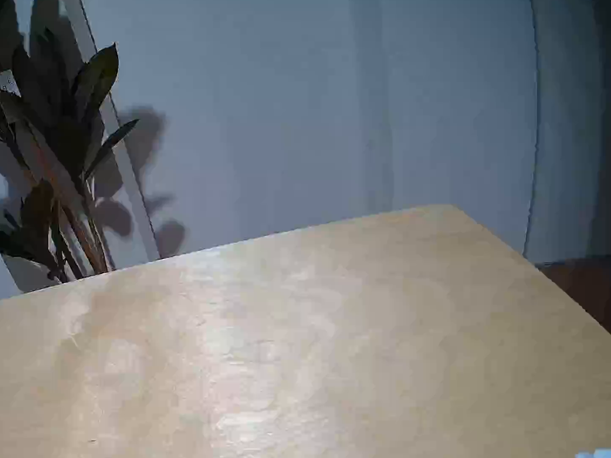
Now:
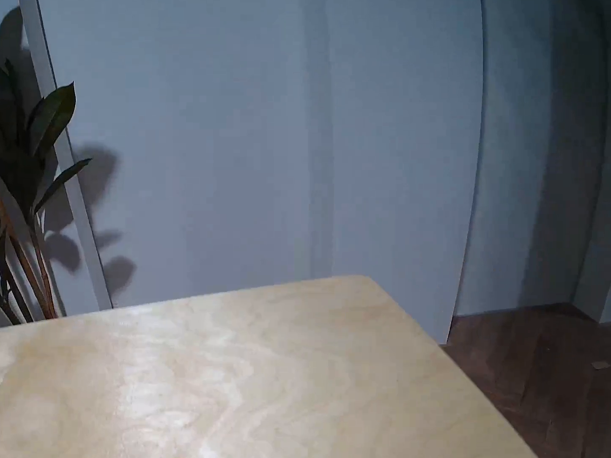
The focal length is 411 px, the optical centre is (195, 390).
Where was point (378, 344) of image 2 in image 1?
[475, 269]
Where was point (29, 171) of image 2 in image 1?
[77, 138]
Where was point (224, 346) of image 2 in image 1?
[308, 280]
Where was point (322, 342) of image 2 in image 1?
[414, 269]
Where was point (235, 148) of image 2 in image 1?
[284, 98]
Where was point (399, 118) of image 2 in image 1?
[454, 58]
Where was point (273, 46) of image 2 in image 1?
out of view
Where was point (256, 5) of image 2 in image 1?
out of view
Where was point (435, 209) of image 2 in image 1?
[498, 152]
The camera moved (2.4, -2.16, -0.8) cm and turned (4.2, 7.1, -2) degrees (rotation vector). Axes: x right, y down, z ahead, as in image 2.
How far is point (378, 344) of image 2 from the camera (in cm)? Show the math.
Same point in image 1: (475, 269)
Lens distortion: too large to triangulate
Depth ~ 28.2 cm
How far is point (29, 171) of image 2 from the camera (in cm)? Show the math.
Same point in image 1: (77, 138)
Lens distortion: too large to triangulate
Depth ~ 105.4 cm
